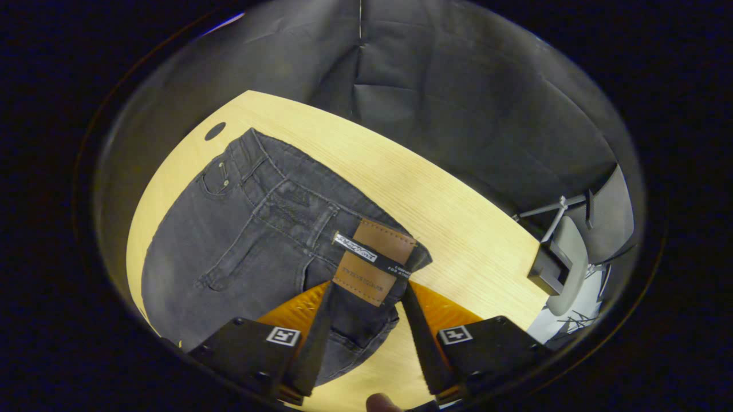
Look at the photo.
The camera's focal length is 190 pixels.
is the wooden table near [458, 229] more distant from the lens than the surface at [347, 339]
Yes.

